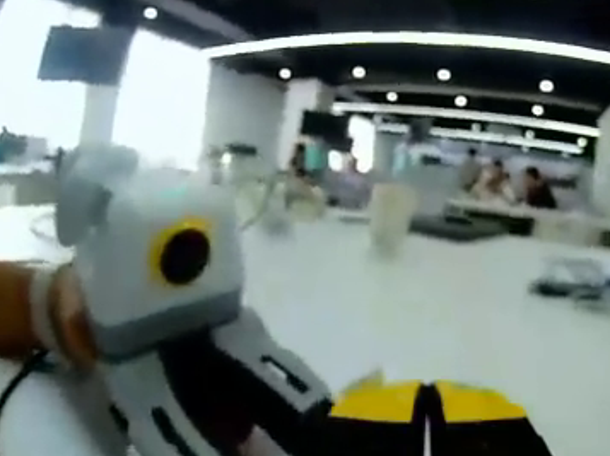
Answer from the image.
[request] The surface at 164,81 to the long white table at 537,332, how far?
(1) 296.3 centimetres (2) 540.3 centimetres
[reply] (2)
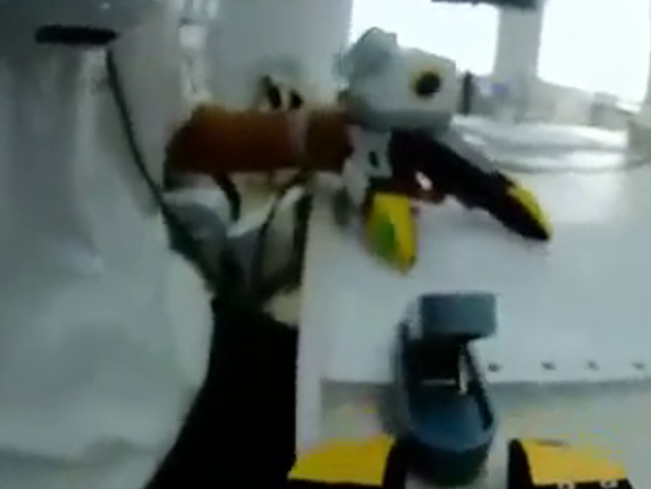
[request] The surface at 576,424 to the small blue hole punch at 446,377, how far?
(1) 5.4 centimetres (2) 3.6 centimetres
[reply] (1)
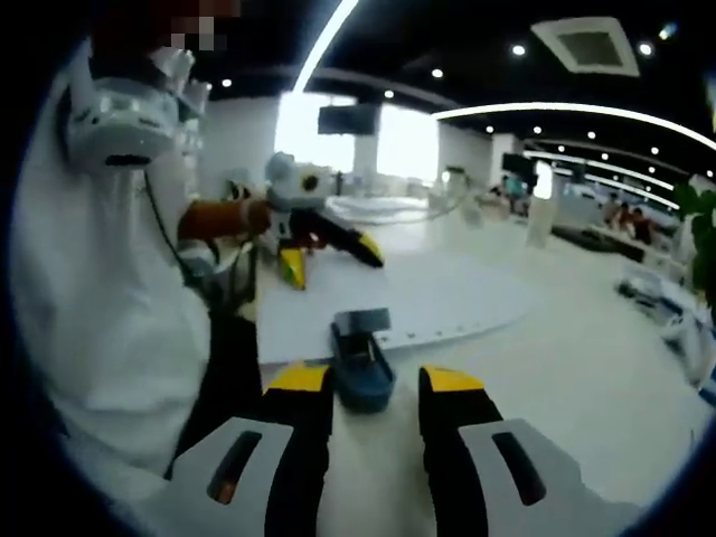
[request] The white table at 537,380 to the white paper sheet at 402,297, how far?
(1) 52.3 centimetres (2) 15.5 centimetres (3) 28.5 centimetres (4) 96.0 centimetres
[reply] (2)
